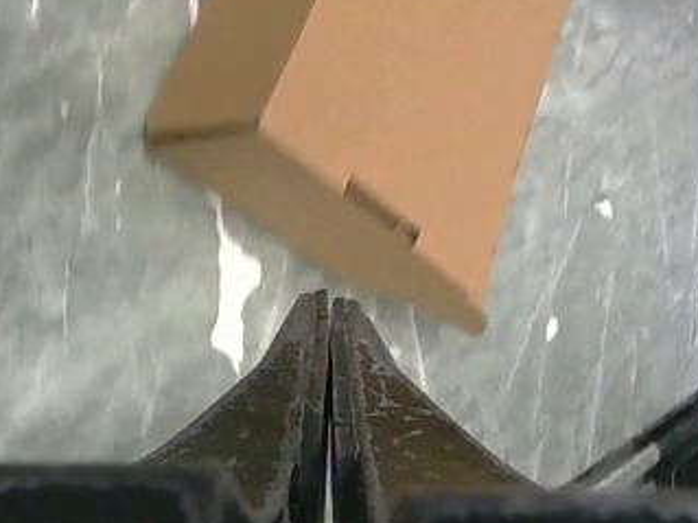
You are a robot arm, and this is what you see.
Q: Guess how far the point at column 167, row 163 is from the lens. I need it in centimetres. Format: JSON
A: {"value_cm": 23.7}
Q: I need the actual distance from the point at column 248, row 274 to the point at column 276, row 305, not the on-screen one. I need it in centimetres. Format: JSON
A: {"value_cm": 1.5}
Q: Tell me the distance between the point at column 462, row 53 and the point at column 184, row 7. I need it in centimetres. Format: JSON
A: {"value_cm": 8.0}
